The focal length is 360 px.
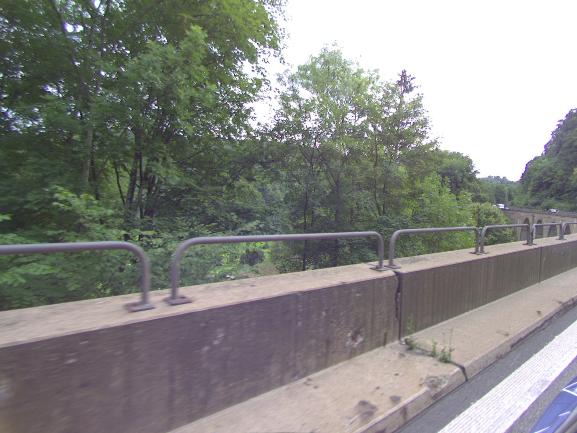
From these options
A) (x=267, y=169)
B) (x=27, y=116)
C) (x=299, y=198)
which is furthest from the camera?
(x=299, y=198)

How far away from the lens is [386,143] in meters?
16.6

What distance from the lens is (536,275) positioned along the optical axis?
6.71 metres

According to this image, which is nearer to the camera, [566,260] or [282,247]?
[566,260]

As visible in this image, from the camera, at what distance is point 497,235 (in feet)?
245

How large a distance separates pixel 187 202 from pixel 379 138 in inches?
372

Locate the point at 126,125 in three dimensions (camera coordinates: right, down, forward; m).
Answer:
(-4.68, -2.54, 10.31)

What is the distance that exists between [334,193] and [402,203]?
3.52 meters

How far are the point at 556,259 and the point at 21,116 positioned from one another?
12887 millimetres

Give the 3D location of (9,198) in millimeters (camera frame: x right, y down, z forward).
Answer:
(-7075, -434, 9020)

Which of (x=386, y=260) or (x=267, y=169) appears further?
(x=386, y=260)

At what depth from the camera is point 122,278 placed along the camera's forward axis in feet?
29.0

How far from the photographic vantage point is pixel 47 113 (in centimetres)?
887

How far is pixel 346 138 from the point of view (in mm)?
13933

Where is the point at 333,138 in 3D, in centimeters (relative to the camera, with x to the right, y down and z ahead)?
(183, -309, 1465)

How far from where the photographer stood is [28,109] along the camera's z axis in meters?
9.03

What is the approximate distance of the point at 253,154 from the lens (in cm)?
1431

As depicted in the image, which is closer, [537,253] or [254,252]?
[537,253]

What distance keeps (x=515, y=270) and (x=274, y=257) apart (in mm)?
16338

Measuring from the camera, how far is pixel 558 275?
7734mm

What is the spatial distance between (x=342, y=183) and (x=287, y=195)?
14.1 feet

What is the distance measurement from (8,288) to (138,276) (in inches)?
92.0

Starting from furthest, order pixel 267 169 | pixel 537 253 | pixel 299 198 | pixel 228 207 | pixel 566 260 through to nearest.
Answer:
pixel 299 198 > pixel 267 169 > pixel 228 207 > pixel 566 260 > pixel 537 253
